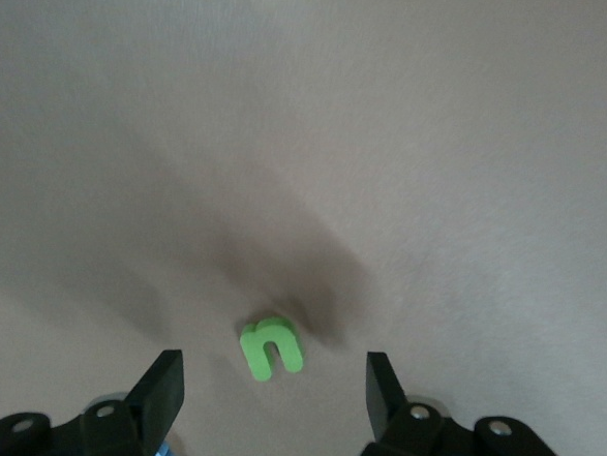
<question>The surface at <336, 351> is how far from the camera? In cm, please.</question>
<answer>17.7</answer>
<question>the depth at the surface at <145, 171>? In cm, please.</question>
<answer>16.1</answer>
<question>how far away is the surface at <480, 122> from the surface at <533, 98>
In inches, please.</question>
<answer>0.9</answer>
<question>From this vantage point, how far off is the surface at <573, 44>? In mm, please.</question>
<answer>152</answer>
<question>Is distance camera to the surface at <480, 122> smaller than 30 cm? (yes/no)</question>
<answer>Yes.</answer>
